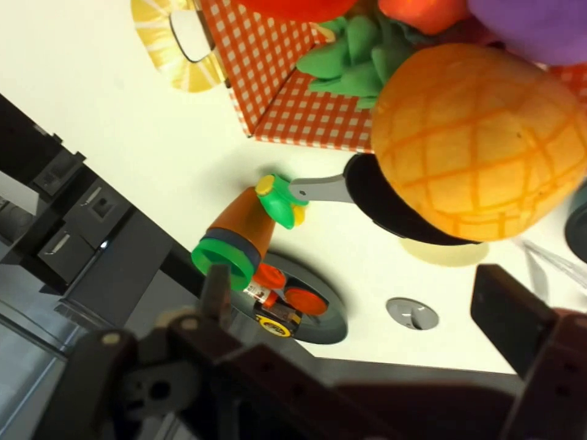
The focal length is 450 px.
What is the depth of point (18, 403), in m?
2.343
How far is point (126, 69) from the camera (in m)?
0.507
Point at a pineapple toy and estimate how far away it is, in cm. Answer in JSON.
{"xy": [481, 141], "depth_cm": 17.9}
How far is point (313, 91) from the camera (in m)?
0.330
